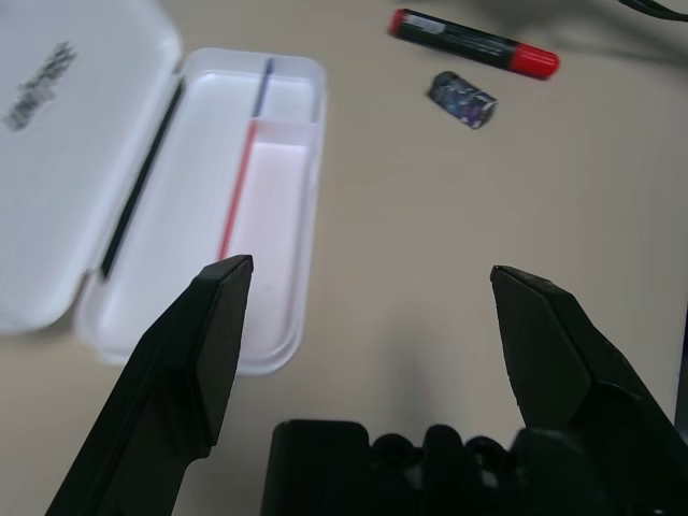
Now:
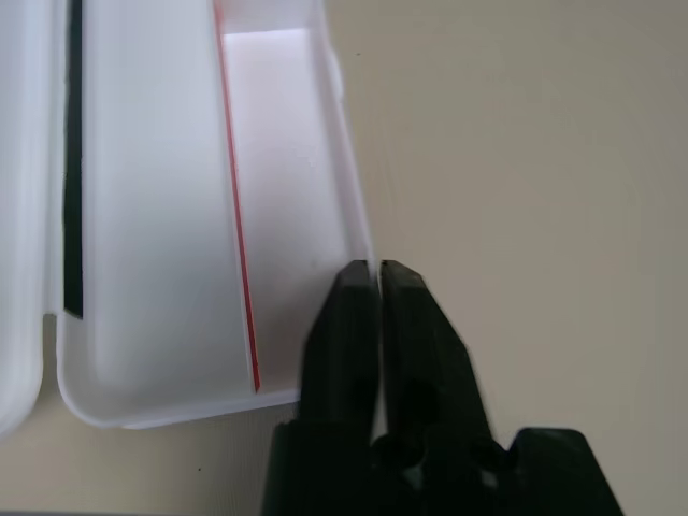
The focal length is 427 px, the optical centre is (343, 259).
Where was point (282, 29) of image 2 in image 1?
[294, 143]
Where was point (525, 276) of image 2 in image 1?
[449, 305]
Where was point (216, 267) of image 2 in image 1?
hidden
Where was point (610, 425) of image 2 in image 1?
[509, 412]
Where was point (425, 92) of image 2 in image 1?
[386, 187]
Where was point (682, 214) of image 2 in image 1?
[567, 274]
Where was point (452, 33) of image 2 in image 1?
[408, 153]
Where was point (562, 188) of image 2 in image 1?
[479, 251]
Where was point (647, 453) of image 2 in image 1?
hidden
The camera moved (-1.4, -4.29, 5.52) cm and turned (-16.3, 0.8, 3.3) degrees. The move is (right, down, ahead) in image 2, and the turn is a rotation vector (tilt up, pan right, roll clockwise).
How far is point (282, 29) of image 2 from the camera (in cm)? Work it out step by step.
In image 1: (294, 143)
Lens distortion: small
Without the rotation = (294, 143) rotated by (16.3, -0.8, -3.3) degrees = (270, 1)
Shift in y = 1 − 29 = -28 px
Pixels from centre = 1 − 259 = -258 px
Depth = (focal length × move down − pixels from centre × move ahead) ÷ shift = (427 × (-4.29) − (-258) × 5.52) ÷ (-28) = (-1831.83 − (-1424.16)) ÷ (-28) = -407.67 ÷ (-28) = 14.6 cm
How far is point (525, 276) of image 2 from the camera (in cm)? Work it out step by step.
In image 1: (449, 305)
Lens distortion: small
Without the rotation = (449, 305) rotated by (16.3, -0.8, -3.3) degrees = (443, 177)
Shift in y = 177 − 276 = -99 px
Pixels from centre = 177 − 259 = -82 px
Depth = (focal length × move down − pixels from centre × move ahead) ÷ shift = (427 × (-4.29) − (-82) × 5.52) ÷ (-99) = (-1831.83 − (-452.64)) ÷ (-99) = -1379.19 ÷ (-99) = 13.9 cm
